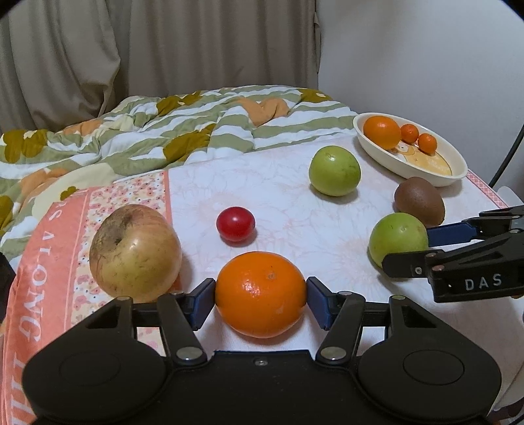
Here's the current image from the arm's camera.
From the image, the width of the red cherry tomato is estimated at 3 centimetres.
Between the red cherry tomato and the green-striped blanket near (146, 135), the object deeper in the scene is the green-striped blanket.
